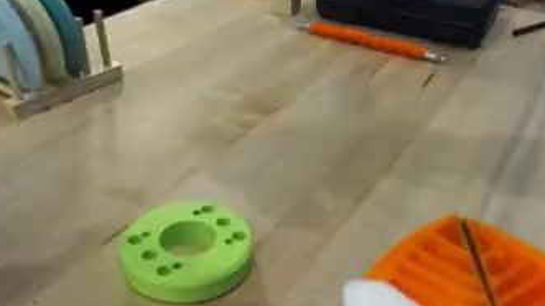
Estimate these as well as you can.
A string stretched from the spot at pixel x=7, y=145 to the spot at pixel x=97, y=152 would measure 80 millimetres.
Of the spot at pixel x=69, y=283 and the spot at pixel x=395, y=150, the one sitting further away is the spot at pixel x=395, y=150.
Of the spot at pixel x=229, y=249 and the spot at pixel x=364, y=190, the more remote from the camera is the spot at pixel x=364, y=190.
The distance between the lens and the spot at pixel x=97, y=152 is 539 millimetres.
